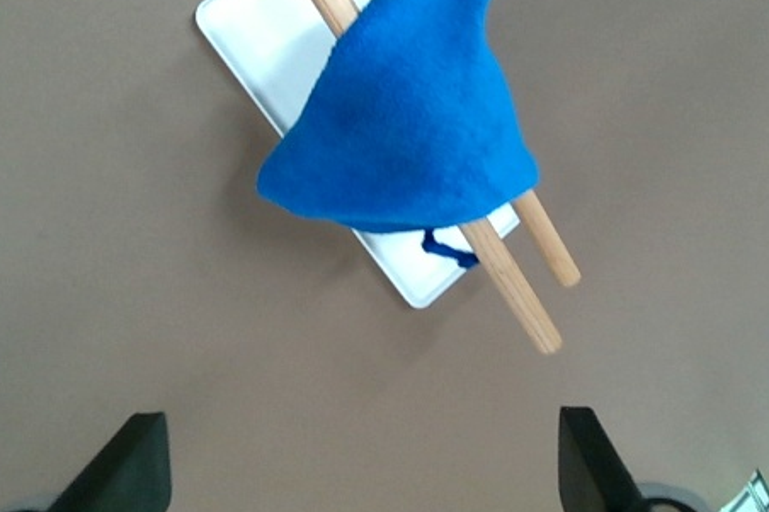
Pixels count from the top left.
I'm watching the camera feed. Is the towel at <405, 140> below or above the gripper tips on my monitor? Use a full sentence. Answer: The towel at <405, 140> appears above the gripper tips in the photo.
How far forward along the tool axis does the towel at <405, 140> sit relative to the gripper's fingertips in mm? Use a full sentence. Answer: Only counting the approach direction, the towel at <405, 140> is forward of the fingertip plane by 126 mm.
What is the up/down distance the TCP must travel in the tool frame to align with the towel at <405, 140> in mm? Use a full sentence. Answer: The tool-frame vertical offset from the gripper line to the towel at <405, 140> comes out to 65 mm up.
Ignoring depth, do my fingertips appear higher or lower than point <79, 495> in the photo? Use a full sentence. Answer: In the photo, the fingertips appear higher than point <79, 495>.
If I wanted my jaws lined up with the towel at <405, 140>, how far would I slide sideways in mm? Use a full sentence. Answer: Centering the tool tip on the towel at <405, 140> calls for a sideways translation of 9 mm right.
